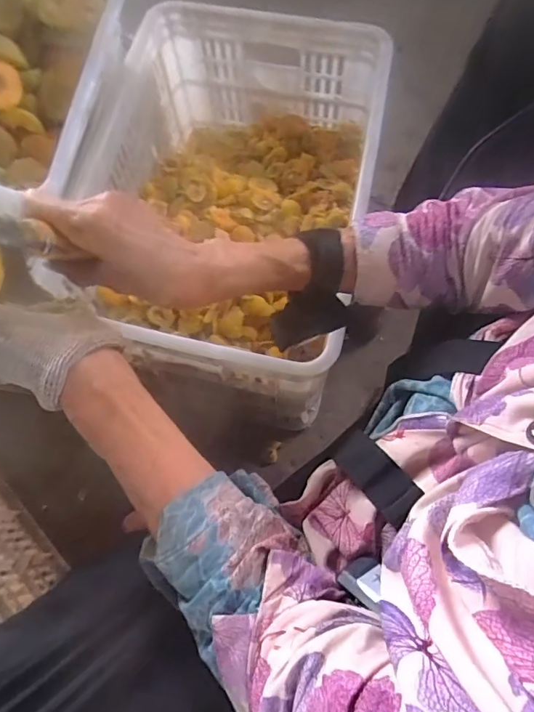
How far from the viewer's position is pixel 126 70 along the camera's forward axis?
601 mm

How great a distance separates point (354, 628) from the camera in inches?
10.02

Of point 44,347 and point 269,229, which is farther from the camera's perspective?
point 269,229

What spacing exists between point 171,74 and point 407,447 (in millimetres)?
682

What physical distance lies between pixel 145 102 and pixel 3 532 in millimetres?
621

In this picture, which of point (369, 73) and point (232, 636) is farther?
point (369, 73)

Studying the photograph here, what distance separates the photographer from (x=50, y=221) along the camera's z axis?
30.8 centimetres

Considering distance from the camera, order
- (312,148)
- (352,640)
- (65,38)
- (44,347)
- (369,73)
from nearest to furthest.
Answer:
(352,640) → (44,347) → (65,38) → (369,73) → (312,148)

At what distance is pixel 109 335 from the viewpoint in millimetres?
319

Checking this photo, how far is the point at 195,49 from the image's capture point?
27.20 inches

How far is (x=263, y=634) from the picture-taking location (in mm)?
281

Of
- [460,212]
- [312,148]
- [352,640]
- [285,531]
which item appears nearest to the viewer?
[352,640]

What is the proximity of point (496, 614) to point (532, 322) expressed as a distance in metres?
0.185

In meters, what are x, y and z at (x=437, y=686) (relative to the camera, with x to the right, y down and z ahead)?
(0.071, 0.138, 0.194)

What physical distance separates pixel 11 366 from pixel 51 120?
0.398m

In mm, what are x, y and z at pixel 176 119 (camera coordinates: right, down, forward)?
(-145, -377, 760)

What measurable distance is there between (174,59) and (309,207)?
0.303 meters

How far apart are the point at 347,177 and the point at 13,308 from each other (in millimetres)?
542

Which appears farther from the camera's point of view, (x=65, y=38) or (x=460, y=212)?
(x=65, y=38)

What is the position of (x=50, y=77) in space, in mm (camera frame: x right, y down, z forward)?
(-245, -316, 542)

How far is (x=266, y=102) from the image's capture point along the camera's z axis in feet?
2.408

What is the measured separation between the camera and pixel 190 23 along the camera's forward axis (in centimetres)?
64.9

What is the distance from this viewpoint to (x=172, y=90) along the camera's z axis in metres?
0.749
